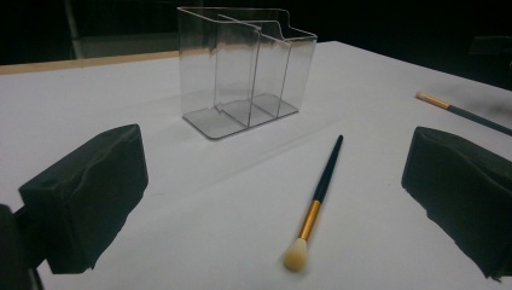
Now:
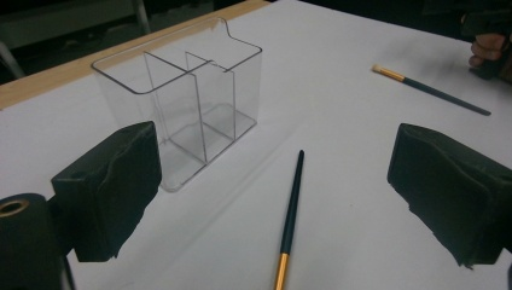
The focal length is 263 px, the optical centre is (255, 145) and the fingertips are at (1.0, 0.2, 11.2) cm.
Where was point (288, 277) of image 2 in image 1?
[317, 223]
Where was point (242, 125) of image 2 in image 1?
[285, 109]
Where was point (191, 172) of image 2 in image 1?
[233, 130]
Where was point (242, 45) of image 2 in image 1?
[298, 33]
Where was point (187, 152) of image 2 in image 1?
[232, 118]
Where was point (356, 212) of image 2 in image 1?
[393, 189]
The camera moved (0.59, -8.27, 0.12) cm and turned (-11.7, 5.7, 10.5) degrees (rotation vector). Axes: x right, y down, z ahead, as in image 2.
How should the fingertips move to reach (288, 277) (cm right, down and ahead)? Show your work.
Same point in image 1: (317, 223)
Lens distortion: small
Corrected for the turn = (317, 223) rotated by (11.7, -5.7, -10.5) degrees = (296, 157)
Shift in y = 157 − 277 = -120 px
Pixels from centre = 157 − 145 = 12 px
Depth = (focal length × move down − pixels from centre × move ahead) ÷ shift = (263 × (-8.27) − 12 × 0.12) ÷ (-120) = (-2175.01 − 1.44) ÷ (-120) = -2176.45 ÷ (-120) = 18.1 cm
Right of the camera = (x − centre x) × depth ÷ focal length = (288 − 255) × 18.1 ÷ 263 = 2.3 cm
Down from the camera = (y − centre y) × depth ÷ focal length = (277 − 145) × 18.1 ÷ 263 = 9.1 cm
From the fingertips = (right, down, depth) − fingertips = (2.3, 9.1, 18.1) − (1.0, 0.2, 11.2) = (1.3, 8.9, 6.9) cm
If I closed now, would that point be between the fingertips? no
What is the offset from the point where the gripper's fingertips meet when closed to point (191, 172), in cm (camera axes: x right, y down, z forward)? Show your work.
Same point in image 1: (233, 130)
Lens distortion: small
Corrected for the turn = (233, 130) rotated by (11.7, -5.7, -10.5) degrees = (198, 81)
Shift in y = 81 − 172 = -91 px
Pixels from centre = 81 − 145 = -64 px
Depth = (focal length × move down − pixels from centre × move ahead) ÷ shift = (263 × (-8.27) − (-64) × 0.12) ÷ (-91) = (-2175.01 − (-7.68)) ÷ (-91) = -2167.33 ÷ (-91) = 23.8 cm
Right of the camera = (x − centre x) × depth ÷ focal length = (191 − 255) × 23.8 ÷ 263 = -5.8 cm
Down from the camera = (y − centre y) × depth ÷ focal length = (172 − 145) × 23.8 ÷ 263 = 2.4 cm
From the fingertips = (right, down, depth) − fingertips = (-5.8, 2.4, 23.8) − (1.0, 0.2, 11.2) = (-6.8, 2.2, 12.6) cm
If I closed now, would that point be between the fingertips? no
